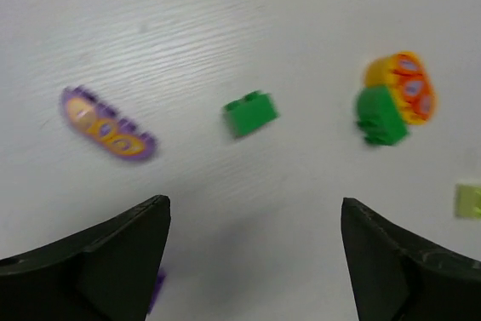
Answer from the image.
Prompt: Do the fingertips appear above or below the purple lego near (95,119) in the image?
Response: Below.

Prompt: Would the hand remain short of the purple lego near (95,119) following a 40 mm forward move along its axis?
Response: Yes.

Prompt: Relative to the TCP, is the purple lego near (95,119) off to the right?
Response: No.

